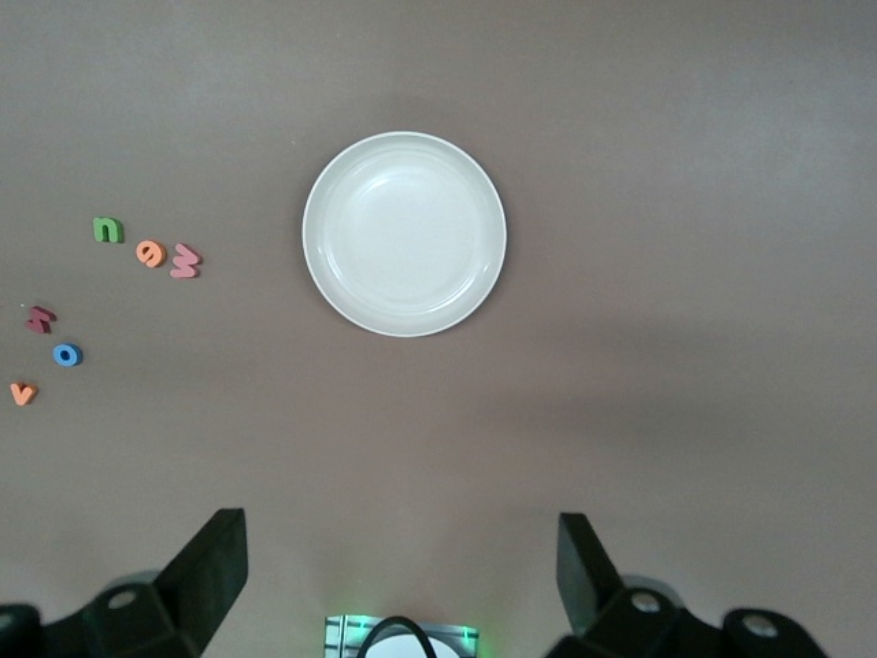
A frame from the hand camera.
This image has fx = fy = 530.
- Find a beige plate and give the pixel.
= column 406, row 232
